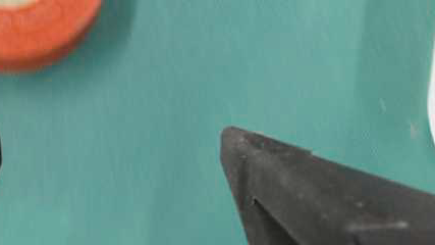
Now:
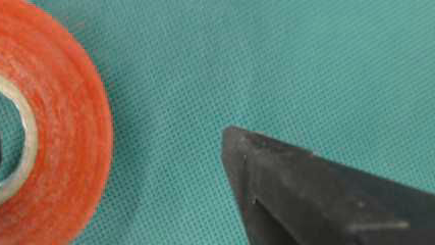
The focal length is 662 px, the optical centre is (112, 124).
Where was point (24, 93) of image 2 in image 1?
out of view
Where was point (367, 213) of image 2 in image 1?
on the gripper
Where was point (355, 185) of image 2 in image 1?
on the gripper
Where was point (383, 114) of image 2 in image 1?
out of view
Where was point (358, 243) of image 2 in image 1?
on the gripper
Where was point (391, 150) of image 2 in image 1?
out of view
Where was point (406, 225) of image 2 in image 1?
on the gripper
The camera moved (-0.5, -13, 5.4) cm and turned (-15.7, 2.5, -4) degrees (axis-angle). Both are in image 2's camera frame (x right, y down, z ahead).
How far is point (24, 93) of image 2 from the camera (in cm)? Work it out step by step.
Same point in image 1: out of view, so can't triangulate
Depth by eye ≈ 16.3 cm
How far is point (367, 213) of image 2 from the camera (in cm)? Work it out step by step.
Same point in image 1: it moves with the camera, so can't triangulate
Depth by eye ≈ 8.8 cm
